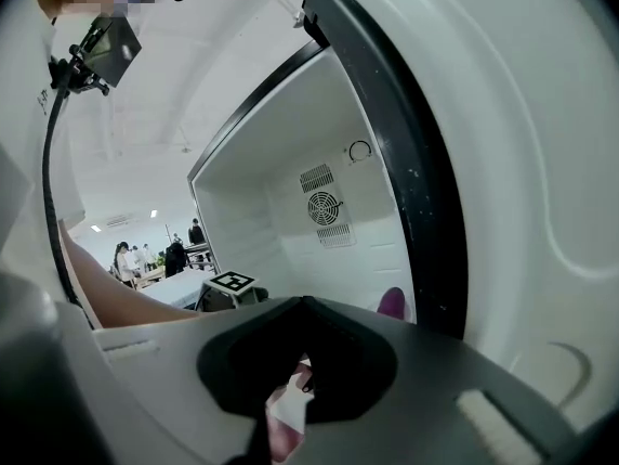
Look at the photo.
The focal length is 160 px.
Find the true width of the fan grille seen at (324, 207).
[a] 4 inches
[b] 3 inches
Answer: b
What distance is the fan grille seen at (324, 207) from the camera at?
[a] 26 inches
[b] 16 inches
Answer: b
